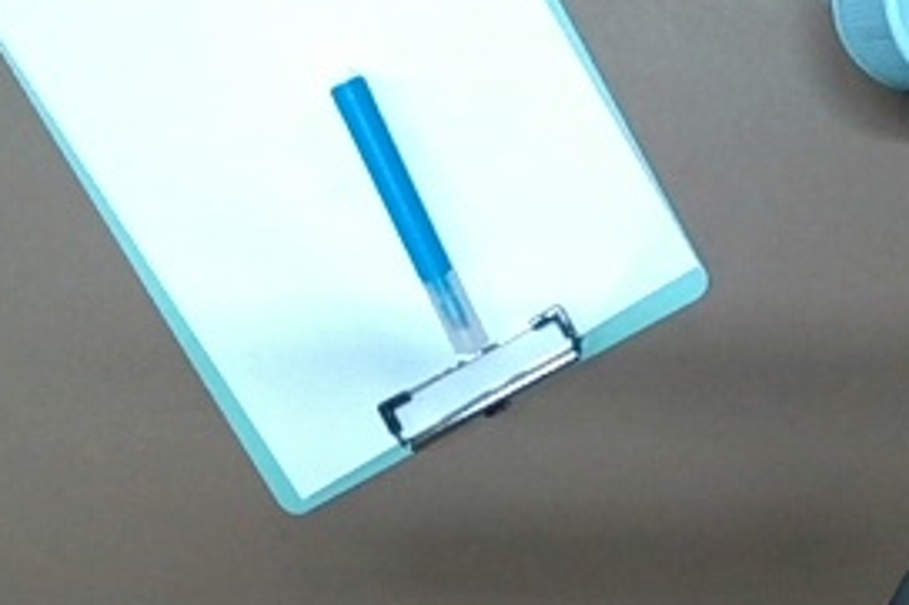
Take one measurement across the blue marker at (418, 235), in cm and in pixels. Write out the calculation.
True size ≈ 13.0 cm
Edges: (345, 81), (474, 353)
Size in the image = √((474 − 345)² + (353 − 81)²) = 301 px
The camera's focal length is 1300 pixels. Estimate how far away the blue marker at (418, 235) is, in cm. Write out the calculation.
Distance = focal length × true size ÷ size in the image = 1300 × 13.0 ÷ 301 = 56.1 cm
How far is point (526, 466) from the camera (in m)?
0.596
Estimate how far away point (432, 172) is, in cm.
56.8
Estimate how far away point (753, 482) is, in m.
0.593
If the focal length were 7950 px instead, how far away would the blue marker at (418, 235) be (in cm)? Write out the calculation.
Distance = focal length × true size ÷ size in the image = 7950 × 13.0 ÷ 301 = 343.4 cm
